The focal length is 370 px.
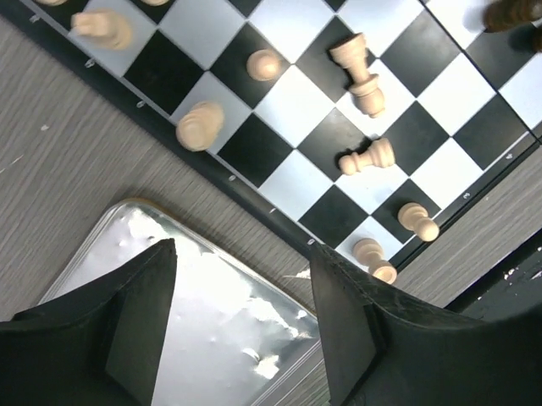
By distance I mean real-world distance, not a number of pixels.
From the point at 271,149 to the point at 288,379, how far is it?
18.7 centimetres

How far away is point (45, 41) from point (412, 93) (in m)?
0.194

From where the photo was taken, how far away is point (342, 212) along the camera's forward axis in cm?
22.4

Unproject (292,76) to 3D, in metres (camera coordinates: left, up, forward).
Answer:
(-0.011, 0.067, 0.193)

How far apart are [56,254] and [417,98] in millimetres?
242

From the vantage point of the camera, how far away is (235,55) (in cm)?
18.7

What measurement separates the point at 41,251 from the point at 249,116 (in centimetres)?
16.5

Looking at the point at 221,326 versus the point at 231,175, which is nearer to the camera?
the point at 231,175

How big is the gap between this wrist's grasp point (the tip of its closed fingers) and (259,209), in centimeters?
7.2

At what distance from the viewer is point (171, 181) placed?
0.224 m

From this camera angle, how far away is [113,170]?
0.218m

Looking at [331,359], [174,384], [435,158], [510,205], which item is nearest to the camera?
[331,359]

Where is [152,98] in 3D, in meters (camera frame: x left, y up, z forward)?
(0.063, 0.055, 0.190)

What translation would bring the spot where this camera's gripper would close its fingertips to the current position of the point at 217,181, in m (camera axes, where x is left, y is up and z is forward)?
(0.019, 0.031, 0.062)

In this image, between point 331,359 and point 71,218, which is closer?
point 331,359

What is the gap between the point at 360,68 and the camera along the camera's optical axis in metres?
0.183

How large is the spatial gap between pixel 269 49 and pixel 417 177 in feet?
0.369

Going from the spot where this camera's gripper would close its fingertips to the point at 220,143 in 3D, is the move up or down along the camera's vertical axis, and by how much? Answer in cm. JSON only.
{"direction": "up", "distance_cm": 5.2}

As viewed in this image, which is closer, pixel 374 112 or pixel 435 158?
pixel 374 112

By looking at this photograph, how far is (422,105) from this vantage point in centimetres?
20.6

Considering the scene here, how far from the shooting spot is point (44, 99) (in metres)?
0.200

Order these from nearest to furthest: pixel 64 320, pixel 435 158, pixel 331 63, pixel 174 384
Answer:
pixel 64 320, pixel 331 63, pixel 435 158, pixel 174 384

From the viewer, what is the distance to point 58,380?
0.187 ft

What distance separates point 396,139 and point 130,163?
15.7 cm

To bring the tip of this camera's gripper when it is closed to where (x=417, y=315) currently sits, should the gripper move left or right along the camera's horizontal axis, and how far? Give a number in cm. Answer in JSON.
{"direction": "right", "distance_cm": 4.2}

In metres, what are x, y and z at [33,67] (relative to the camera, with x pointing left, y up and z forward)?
(0.132, 0.076, 0.194)

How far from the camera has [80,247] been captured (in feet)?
0.755
